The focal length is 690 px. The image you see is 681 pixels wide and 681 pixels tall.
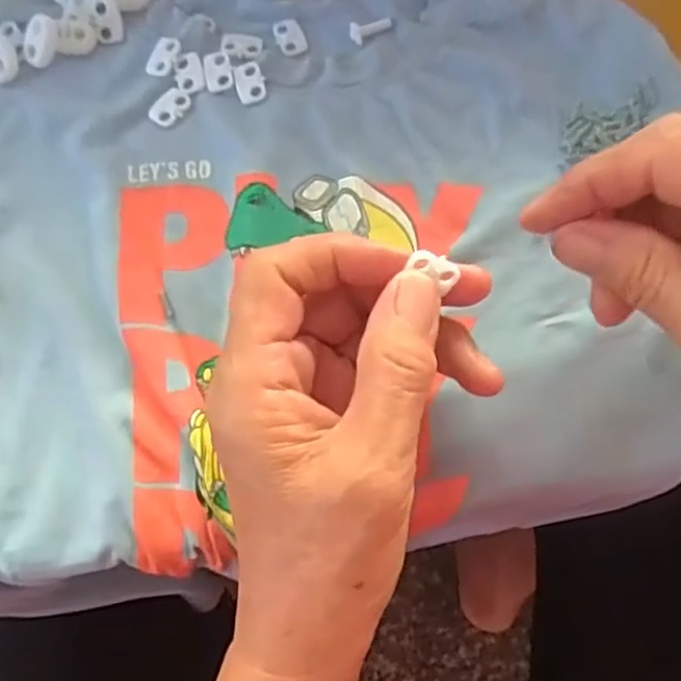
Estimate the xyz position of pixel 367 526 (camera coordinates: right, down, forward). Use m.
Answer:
(0.007, 0.051, 0.191)

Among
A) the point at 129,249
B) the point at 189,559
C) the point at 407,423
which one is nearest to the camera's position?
the point at 407,423

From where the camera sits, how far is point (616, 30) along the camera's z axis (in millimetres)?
303

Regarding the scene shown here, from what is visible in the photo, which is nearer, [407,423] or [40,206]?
[407,423]

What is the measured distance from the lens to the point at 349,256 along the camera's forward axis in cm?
21.0

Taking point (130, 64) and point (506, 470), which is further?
point (130, 64)

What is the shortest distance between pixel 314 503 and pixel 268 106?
0.610 ft

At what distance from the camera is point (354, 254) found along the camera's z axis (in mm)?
210

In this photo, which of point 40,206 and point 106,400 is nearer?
point 106,400

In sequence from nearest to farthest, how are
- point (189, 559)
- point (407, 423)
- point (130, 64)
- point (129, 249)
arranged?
1. point (407, 423)
2. point (189, 559)
3. point (129, 249)
4. point (130, 64)

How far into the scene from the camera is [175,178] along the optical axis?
29.8 centimetres

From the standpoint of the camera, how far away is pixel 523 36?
30.9cm

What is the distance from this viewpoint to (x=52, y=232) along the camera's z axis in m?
0.289

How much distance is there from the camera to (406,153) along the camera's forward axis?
0.298 metres

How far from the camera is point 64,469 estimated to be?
0.853 ft

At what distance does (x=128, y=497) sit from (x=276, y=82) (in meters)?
0.187

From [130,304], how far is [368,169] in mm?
113

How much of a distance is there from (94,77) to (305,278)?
6.91 inches

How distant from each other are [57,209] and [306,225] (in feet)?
0.341

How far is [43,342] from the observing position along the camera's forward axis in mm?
272

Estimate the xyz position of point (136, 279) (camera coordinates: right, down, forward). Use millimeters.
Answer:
(-82, -25, 281)

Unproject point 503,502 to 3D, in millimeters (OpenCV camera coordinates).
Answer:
(64, 63, 270)

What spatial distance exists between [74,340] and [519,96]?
21.3 centimetres
